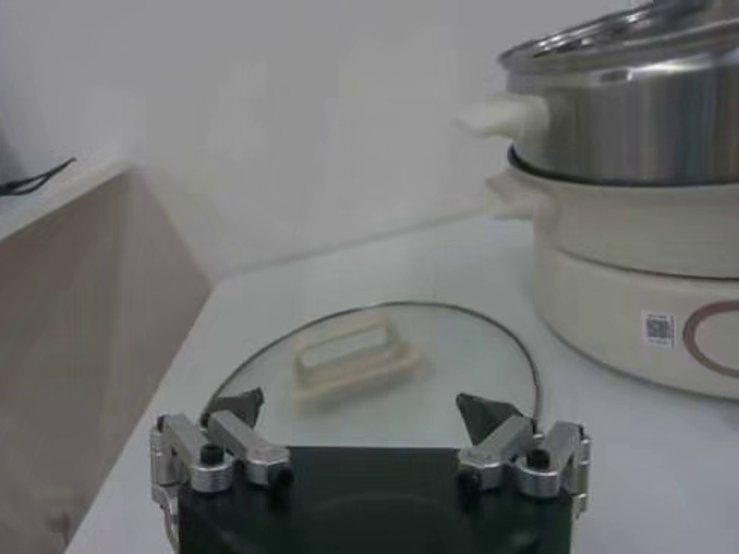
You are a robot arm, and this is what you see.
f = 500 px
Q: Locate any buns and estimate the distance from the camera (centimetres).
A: I'd need a view that shows the buns, and this one doesn't.
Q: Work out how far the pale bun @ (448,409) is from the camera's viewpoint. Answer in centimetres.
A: This photo doesn't show any pale bun.
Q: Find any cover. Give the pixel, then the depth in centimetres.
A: (371,354), 39.7 centimeters
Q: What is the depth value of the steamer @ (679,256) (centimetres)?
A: Roughly 28.6 centimeters from the viewpoint.
